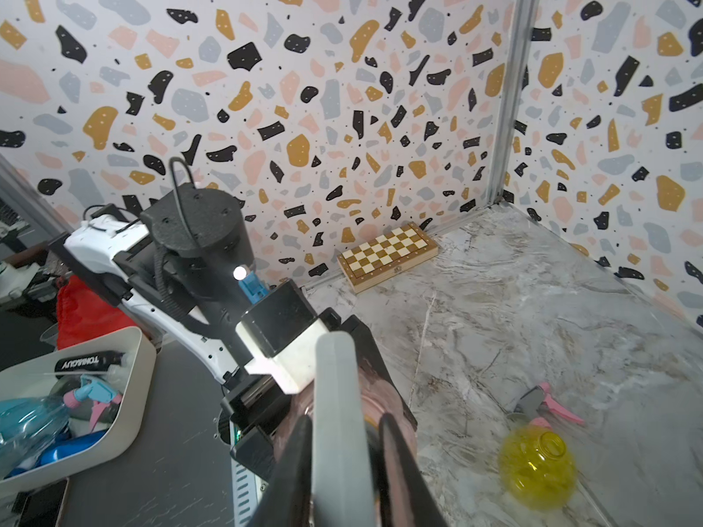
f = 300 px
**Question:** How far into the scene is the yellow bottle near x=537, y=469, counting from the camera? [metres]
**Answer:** 0.367

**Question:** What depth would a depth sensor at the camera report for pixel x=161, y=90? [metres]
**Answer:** 0.506

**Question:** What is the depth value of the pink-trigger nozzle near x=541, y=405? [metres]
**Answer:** 0.492

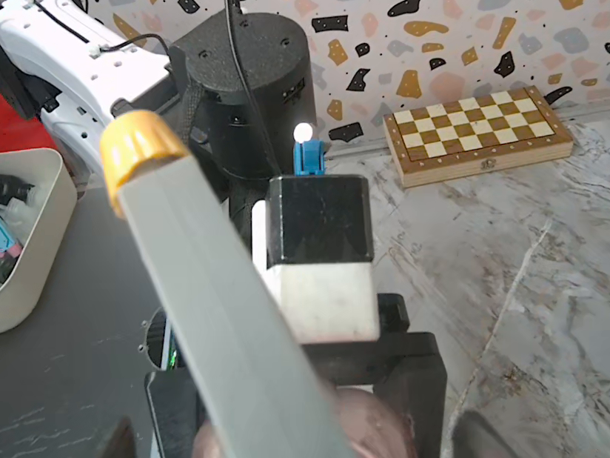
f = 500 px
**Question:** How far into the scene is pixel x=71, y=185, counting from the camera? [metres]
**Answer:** 0.740

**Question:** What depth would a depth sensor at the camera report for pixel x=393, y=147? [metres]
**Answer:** 0.723

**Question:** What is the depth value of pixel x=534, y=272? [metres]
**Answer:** 0.615

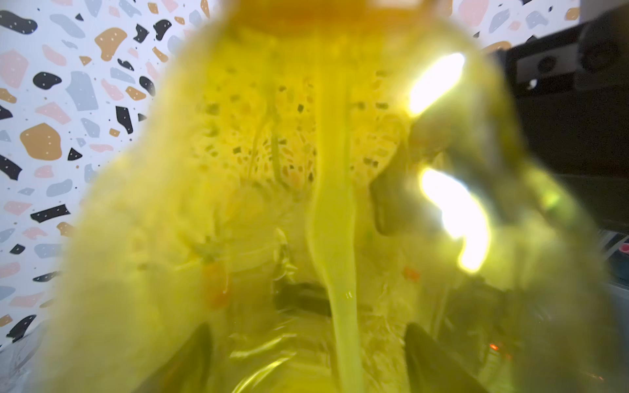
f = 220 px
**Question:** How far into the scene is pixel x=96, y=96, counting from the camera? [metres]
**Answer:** 0.463

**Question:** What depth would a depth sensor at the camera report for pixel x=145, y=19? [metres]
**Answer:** 0.493

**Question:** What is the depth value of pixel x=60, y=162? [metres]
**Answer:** 0.451

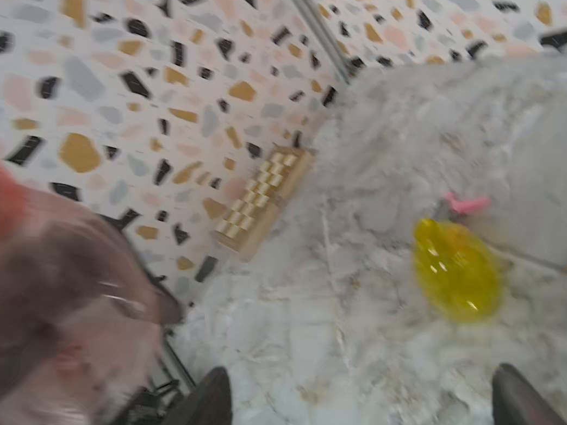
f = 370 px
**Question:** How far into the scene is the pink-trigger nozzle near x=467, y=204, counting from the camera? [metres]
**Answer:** 0.459

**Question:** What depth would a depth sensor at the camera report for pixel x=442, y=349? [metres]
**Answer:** 0.402

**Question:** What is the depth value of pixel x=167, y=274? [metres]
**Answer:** 0.849

